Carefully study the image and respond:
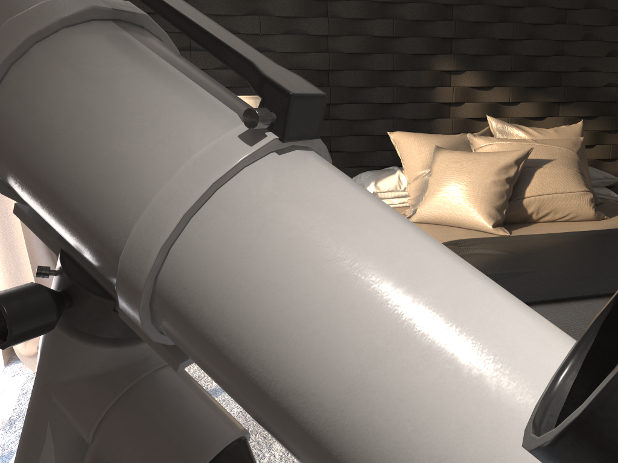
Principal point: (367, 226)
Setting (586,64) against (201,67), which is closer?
(201,67)

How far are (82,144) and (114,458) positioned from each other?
158 mm

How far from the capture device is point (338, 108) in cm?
331

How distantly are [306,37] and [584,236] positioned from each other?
76.3 inches

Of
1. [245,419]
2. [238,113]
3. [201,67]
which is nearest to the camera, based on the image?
[238,113]

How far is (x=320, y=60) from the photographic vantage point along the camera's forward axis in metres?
3.19

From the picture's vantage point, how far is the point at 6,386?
232cm

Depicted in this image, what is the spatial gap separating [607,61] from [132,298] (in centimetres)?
401

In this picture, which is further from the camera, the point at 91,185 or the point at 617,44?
the point at 617,44

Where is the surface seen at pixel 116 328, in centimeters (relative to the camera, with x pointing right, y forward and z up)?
(-12, 25, -5)

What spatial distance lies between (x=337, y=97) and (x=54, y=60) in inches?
124

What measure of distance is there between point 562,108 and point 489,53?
2.22 ft

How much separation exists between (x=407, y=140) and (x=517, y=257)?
115cm

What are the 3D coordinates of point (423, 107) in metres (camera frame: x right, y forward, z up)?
(0.36, 3.39, 0.76)

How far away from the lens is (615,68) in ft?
11.9

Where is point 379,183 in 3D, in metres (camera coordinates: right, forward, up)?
(0.07, 3.00, 0.24)

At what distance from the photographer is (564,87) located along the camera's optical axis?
11.7 ft

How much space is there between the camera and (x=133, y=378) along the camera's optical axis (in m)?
0.27

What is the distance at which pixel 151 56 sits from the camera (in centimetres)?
22

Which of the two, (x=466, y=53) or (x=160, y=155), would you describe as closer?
(x=160, y=155)

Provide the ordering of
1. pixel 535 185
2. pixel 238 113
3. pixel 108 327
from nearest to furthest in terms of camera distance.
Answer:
pixel 238 113, pixel 108 327, pixel 535 185

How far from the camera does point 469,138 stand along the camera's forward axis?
112 inches

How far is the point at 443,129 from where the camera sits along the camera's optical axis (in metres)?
3.46
